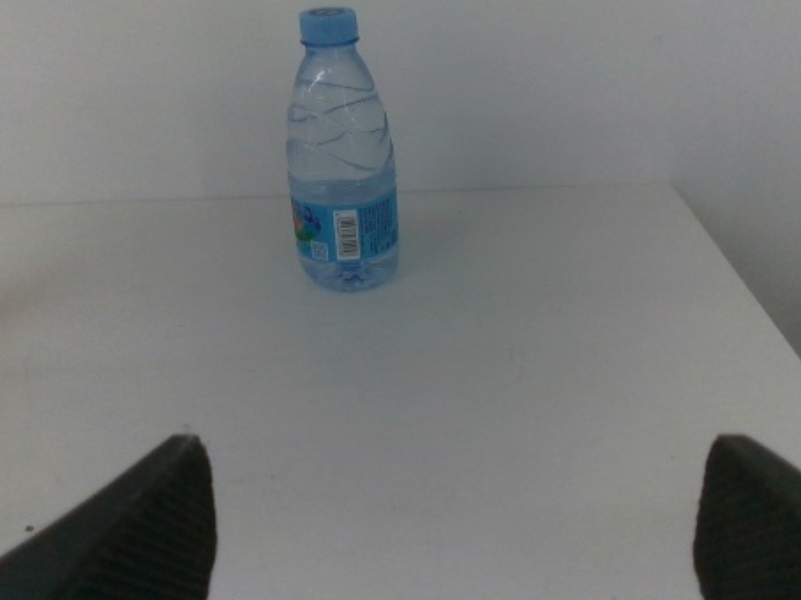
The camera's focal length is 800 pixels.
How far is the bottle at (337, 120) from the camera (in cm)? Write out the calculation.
Real size ≈ 16.7 cm
Opposite edges: (329, 7), (350, 290)
Size in pixels = √((350 − 329)² + (290 − 7)²) = 284 px
Depth = focal length × real size ÷ size in pixels = 800 × 16.7 ÷ 284 = 47.0 cm
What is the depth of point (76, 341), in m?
0.466
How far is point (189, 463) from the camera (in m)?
0.106
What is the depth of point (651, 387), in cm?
41.1
